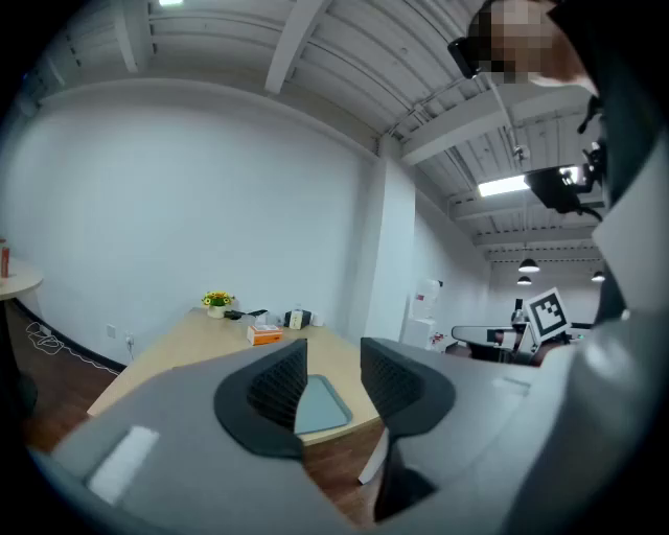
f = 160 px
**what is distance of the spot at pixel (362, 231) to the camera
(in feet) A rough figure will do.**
5

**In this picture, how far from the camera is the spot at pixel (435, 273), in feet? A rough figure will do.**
8

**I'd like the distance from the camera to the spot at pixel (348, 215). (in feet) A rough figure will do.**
5

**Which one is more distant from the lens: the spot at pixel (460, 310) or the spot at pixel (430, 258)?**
spot at pixel (460, 310)

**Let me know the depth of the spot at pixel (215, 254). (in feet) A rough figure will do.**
3

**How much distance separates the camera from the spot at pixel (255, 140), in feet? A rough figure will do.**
3

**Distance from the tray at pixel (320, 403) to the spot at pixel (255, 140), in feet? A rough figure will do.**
6

